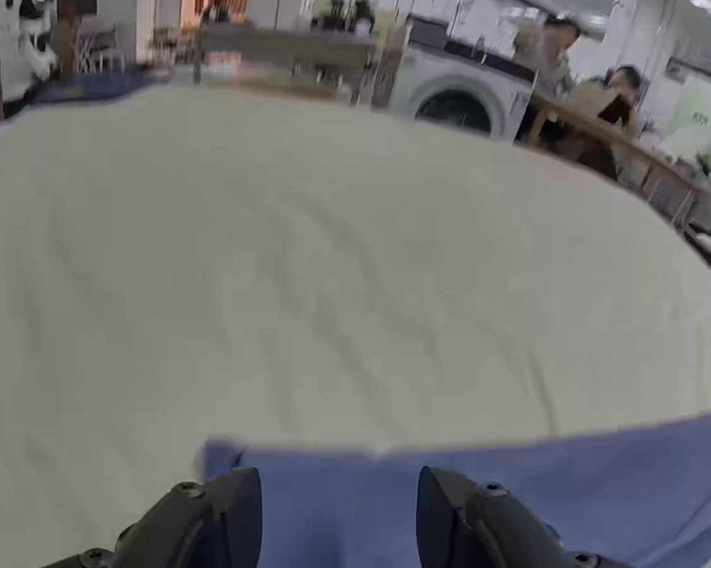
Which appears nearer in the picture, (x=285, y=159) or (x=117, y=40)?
(x=285, y=159)

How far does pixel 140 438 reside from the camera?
169 mm

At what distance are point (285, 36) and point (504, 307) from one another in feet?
4.59

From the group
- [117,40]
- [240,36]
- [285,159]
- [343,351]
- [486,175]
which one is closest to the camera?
[343,351]

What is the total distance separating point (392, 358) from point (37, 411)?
0.25 m

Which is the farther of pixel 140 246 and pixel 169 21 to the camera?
pixel 169 21

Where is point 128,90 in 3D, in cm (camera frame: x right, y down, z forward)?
(-54.6, -49.1, 69.3)

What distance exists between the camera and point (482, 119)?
141.7cm

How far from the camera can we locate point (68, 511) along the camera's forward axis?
0.402 feet

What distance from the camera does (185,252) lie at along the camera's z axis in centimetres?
29.5

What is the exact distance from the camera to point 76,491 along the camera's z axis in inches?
5.22

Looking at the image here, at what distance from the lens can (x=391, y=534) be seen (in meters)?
0.15

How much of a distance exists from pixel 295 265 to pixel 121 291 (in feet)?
0.49

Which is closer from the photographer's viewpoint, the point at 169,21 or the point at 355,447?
the point at 355,447

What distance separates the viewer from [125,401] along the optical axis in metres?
0.18

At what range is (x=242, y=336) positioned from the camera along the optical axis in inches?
9.54

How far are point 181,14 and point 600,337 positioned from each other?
6706 millimetres

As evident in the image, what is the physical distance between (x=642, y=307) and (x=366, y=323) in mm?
441

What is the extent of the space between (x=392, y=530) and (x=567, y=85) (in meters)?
2.45

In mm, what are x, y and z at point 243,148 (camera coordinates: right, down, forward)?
(-165, -207, 504)

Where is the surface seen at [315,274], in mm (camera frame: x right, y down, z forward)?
(-34, -8, 310)

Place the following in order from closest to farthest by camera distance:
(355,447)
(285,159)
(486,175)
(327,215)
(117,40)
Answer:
1. (355,447)
2. (327,215)
3. (285,159)
4. (486,175)
5. (117,40)

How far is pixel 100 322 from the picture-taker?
0.22 metres
